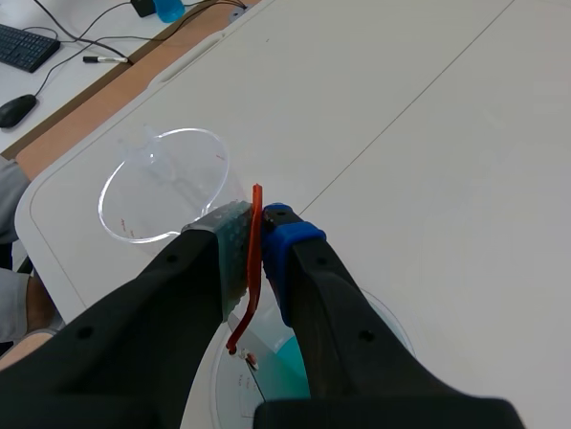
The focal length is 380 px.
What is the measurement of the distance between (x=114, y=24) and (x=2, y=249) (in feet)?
2.38

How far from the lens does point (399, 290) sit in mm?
263

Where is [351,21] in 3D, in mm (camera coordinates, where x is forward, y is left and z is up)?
(424, -76, 223)

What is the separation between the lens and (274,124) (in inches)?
14.61

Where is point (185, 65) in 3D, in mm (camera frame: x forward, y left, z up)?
(473, 127, 189)

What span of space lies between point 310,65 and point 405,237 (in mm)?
225

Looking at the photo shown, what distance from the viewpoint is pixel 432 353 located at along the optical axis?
23.8cm

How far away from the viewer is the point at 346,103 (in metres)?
0.36

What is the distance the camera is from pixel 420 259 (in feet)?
0.89

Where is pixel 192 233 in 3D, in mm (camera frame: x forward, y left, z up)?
(101, 25, -5)

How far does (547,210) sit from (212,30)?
2.734 feet

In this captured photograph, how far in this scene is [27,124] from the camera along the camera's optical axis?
851 millimetres

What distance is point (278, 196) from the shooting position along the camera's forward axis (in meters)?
0.33

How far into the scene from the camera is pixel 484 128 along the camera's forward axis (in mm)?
312

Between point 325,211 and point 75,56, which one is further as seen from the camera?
point 75,56

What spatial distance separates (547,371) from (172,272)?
0.24 metres

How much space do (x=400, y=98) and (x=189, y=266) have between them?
1.043ft

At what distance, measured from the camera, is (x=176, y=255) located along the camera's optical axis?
0.297 feet

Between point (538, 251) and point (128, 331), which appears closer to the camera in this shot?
point (128, 331)

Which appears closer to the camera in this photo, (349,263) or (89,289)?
(349,263)

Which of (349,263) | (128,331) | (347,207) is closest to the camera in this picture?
(128,331)

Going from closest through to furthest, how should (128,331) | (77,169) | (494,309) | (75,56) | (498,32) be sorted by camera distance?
(128,331)
(494,309)
(498,32)
(77,169)
(75,56)

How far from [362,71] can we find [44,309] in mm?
1020
